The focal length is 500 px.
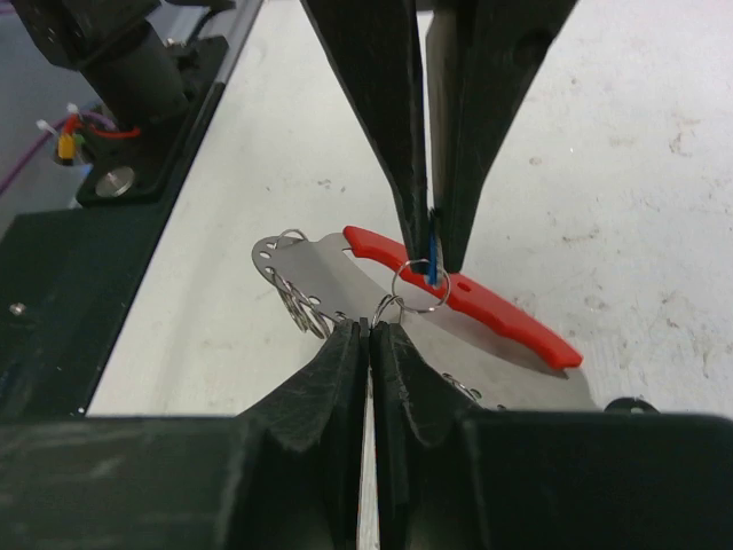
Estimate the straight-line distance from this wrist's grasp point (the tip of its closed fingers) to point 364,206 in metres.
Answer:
0.16

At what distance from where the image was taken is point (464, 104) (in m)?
0.11

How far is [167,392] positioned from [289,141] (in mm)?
190

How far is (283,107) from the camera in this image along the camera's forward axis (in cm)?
38.2

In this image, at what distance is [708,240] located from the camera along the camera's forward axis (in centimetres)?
23.3

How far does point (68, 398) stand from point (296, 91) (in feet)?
0.87

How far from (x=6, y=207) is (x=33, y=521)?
0.45 metres

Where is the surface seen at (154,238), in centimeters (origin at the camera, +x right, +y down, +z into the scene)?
(-14.0, -2.4, 33.0)

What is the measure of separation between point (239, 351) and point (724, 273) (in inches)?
9.34

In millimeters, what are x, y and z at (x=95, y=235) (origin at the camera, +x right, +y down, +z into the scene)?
(-186, -27, 345)

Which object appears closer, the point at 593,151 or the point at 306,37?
the point at 593,151

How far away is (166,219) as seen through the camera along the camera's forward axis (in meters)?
0.34

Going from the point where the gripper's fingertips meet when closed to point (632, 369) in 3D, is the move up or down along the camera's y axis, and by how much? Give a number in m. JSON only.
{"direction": "down", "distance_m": 0.022}

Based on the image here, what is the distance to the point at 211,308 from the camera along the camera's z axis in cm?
28.4

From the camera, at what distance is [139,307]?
0.30 meters

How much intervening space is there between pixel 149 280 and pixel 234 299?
6.5 cm

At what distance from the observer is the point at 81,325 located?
300mm

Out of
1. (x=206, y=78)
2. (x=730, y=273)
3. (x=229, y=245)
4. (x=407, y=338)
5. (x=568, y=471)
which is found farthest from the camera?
(x=206, y=78)

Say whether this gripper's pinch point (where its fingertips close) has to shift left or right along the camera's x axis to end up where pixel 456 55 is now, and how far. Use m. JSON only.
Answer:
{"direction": "right", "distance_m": 0.017}

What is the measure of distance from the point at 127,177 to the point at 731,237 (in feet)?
1.23

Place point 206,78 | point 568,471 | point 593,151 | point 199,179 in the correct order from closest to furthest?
1. point 568,471
2. point 593,151
3. point 199,179
4. point 206,78

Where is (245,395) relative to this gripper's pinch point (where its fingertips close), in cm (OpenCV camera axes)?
(-6.0, 4.2, 9.7)

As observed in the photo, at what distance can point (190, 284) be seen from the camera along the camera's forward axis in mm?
299

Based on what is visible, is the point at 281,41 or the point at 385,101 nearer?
the point at 385,101

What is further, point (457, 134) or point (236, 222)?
point (236, 222)

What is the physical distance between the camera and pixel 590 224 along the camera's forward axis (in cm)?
25.4

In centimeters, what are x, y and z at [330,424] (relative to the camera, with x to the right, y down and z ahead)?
(-0.6, 2.3, 7.8)
